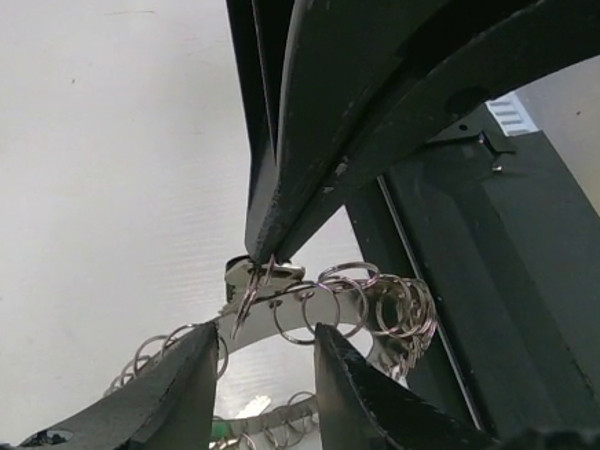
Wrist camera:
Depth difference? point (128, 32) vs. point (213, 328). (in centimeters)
roughly 32.7 centimetres

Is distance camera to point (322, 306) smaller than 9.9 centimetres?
no

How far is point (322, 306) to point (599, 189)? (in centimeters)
roughly 30.9 centimetres

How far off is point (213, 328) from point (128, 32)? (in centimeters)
roughly 40.1 centimetres

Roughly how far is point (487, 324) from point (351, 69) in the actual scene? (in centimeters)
roughly 27.1 centimetres

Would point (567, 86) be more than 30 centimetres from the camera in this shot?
yes

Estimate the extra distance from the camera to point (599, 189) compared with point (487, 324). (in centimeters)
roughly 6.8 centimetres

